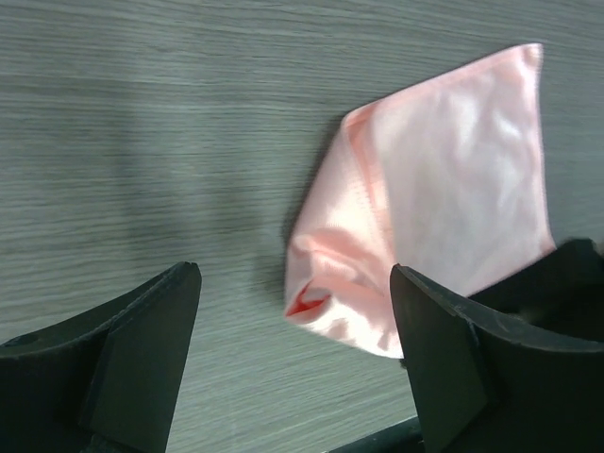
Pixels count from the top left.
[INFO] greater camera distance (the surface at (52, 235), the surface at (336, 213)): surface at (336, 213)
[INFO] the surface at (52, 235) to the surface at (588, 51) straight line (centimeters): 39.5
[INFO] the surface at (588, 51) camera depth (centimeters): 29.7
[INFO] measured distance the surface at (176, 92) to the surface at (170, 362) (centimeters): 12.1
